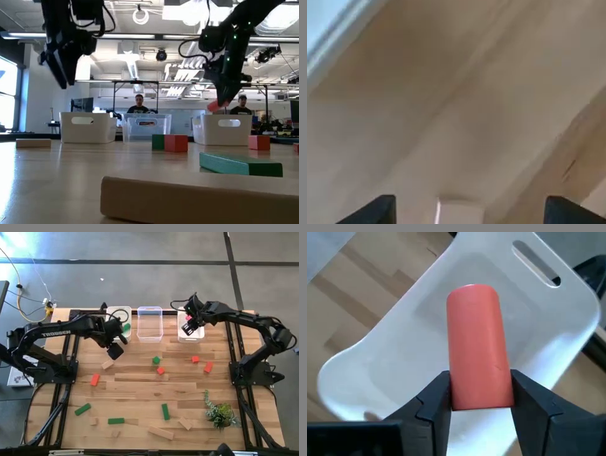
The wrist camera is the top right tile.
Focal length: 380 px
Tell me how far it is between point column 375, row 192 and point column 466, row 134. [centimeters]
7.0
Tell me how far it is between point column 589, row 52 and point column 595, row 34. [centimeters]
1.2
Tell me how far it is between point column 505, row 86 and point column 397, row 123. [centimeters]
7.2
Camera distance of point column 466, row 134, in centimeters?
24.3
Checking: how far is point column 595, row 34 from my camera right now, in centimeters?
24.8
